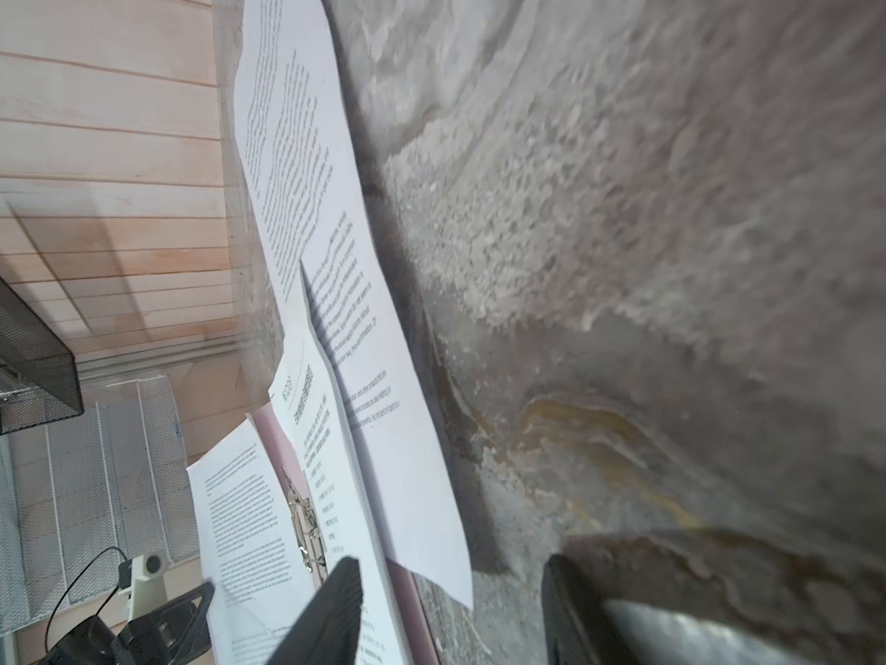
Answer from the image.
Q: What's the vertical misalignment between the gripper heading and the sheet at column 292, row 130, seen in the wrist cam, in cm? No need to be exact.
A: up 9cm
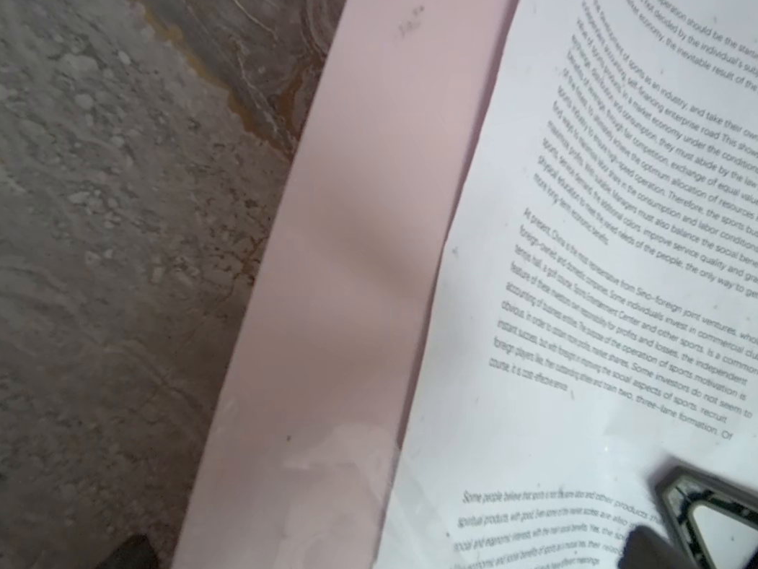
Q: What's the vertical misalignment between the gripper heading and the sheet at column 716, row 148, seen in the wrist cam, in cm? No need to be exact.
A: up 5cm
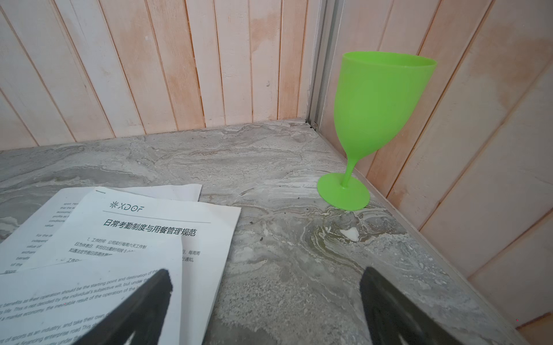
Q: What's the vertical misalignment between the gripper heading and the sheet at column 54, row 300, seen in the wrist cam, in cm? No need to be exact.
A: down 9cm
